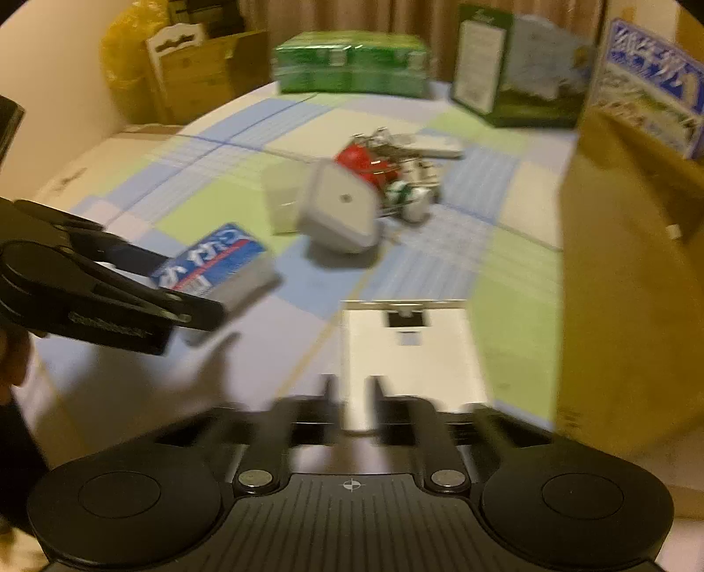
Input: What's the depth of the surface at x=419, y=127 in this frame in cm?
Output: 41.0
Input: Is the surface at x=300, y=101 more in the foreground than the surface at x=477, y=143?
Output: No
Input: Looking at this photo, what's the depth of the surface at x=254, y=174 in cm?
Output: 32.7
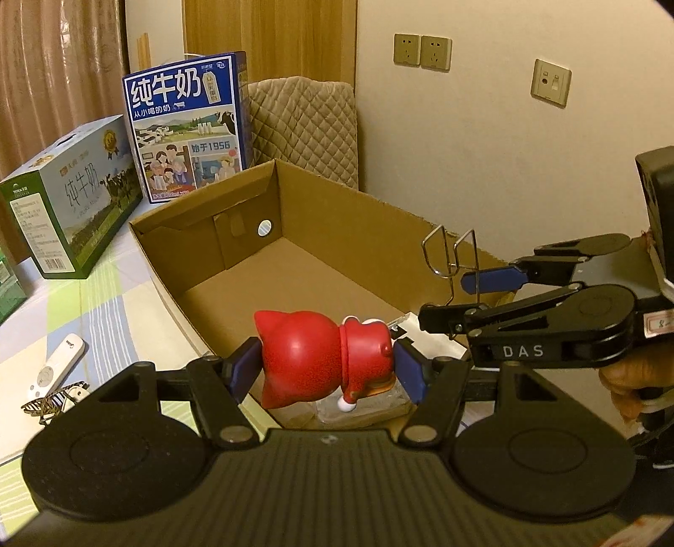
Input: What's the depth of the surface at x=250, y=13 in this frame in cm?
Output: 51.3
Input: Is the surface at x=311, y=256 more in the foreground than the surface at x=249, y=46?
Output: Yes
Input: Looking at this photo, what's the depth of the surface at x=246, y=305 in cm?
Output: 37.5
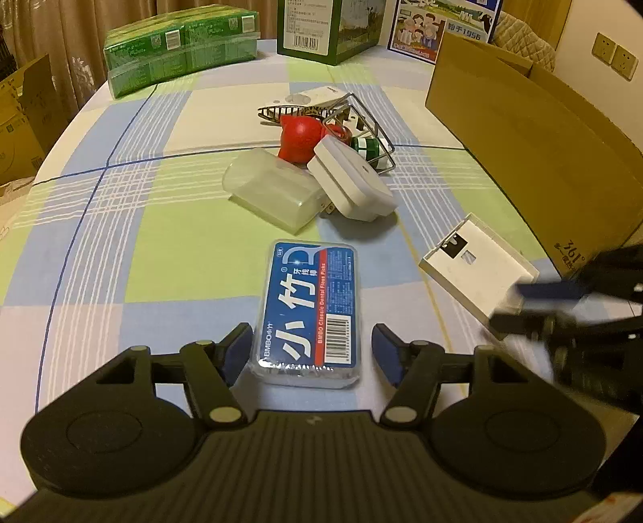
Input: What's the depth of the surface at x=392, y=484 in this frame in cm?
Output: 4.1
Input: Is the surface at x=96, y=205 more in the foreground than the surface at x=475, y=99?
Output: Yes
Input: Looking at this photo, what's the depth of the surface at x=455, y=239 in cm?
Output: 23.7
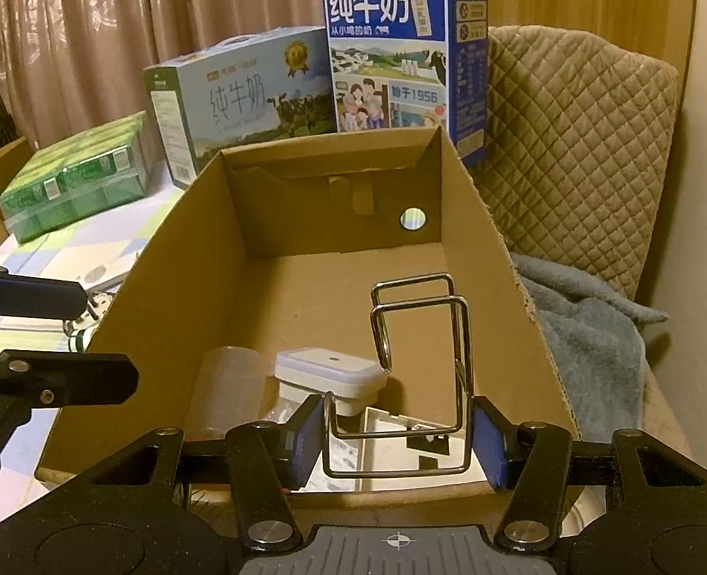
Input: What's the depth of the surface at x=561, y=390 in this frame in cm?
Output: 12.9
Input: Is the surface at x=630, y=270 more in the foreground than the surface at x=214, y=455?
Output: No
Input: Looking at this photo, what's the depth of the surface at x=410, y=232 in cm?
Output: 44.1
